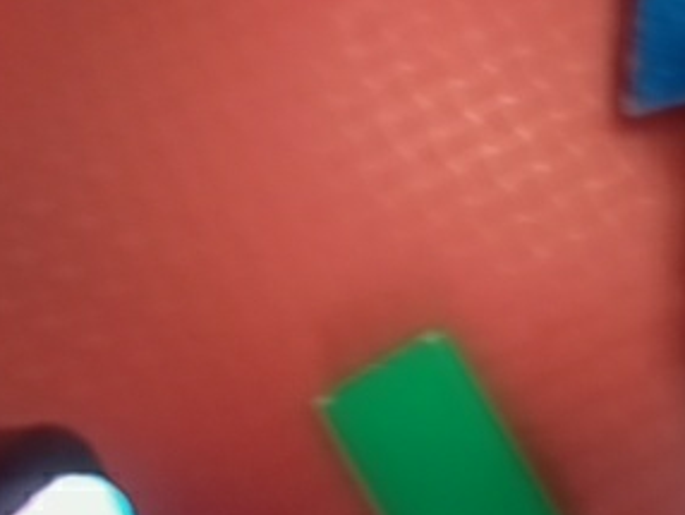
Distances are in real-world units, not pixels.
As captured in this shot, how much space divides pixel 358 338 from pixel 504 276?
3.5 centimetres

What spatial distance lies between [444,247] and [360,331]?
2.6 cm

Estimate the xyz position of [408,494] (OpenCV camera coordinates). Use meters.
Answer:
(0.013, 0.047, 0.160)

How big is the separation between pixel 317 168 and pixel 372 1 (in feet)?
0.133

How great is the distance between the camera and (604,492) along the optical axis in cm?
16.7

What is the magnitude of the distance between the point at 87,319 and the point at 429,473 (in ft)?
0.269

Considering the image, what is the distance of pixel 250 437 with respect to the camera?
0.176m

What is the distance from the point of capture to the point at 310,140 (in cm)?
17.7

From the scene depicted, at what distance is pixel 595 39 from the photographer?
17.1 cm

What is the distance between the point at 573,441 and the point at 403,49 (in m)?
0.094

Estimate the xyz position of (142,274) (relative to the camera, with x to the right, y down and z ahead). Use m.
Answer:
(-0.044, 0.004, 0.180)

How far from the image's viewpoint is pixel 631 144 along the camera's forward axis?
16.9 cm

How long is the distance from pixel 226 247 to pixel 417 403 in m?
0.055

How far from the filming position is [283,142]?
0.178m

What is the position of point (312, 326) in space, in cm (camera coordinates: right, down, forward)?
(-0.7, 1.5, 17.6)

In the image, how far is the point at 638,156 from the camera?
16.9 cm

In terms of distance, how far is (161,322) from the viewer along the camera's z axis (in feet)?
0.588

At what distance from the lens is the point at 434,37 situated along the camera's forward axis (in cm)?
17.6
